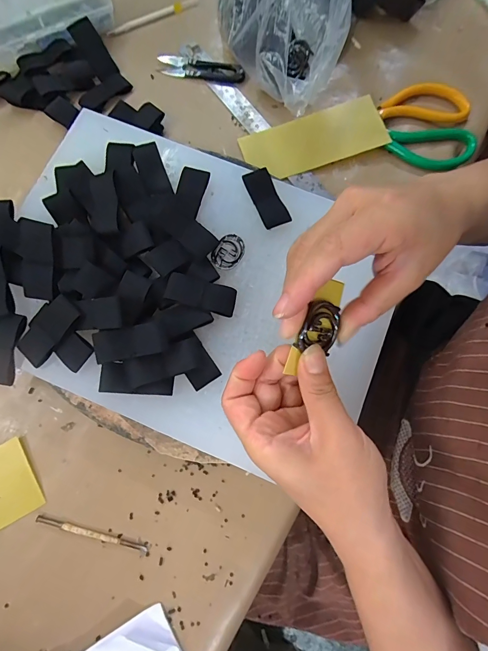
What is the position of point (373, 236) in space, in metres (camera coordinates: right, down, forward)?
(0.063, -0.043, 0.165)

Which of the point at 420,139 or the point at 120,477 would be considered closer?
the point at 120,477

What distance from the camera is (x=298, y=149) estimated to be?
38.6 centimetres

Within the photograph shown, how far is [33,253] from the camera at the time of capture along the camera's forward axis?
278mm

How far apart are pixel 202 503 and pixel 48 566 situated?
0.14m

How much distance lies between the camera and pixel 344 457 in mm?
181

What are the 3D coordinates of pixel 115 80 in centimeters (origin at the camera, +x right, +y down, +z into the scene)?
(-15.4, -29.3, 40.5)

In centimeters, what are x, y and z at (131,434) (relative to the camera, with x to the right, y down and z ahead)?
(-9.8, 9.5, 29.6)

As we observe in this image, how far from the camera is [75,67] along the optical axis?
1.314 feet

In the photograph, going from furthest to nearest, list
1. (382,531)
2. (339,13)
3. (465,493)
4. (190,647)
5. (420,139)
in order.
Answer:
(420,139)
(339,13)
(190,647)
(465,493)
(382,531)

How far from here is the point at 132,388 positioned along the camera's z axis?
0.28 meters

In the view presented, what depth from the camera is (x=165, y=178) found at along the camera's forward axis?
1.073 ft

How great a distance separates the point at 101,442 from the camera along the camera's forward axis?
0.31 m

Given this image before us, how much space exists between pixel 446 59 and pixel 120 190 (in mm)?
500

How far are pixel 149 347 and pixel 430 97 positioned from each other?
16.78 inches

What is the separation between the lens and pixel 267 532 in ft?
0.95

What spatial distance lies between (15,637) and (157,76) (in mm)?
577

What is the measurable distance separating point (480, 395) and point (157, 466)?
0.26 metres

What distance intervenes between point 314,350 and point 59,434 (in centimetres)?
25.2

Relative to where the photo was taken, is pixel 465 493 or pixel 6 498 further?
pixel 6 498

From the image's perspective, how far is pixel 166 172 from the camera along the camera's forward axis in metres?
0.33

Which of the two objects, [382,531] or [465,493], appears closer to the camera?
[382,531]

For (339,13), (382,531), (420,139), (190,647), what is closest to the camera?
(382,531)
